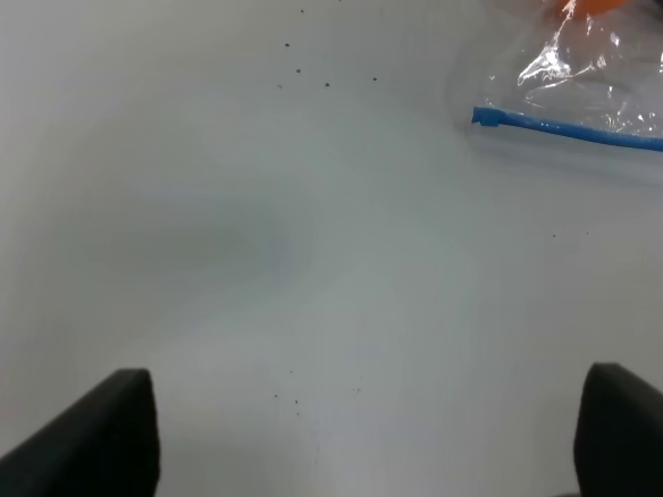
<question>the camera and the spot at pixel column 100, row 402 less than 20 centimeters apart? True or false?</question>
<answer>True</answer>
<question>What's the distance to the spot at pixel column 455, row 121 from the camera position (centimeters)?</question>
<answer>44.9</answer>
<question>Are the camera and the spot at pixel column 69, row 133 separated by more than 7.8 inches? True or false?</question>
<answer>True</answer>
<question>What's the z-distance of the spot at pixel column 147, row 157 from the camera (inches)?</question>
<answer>17.1</answer>
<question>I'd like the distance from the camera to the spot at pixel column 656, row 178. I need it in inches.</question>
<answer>16.7</answer>
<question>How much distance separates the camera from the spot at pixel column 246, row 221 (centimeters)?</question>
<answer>40.9</answer>
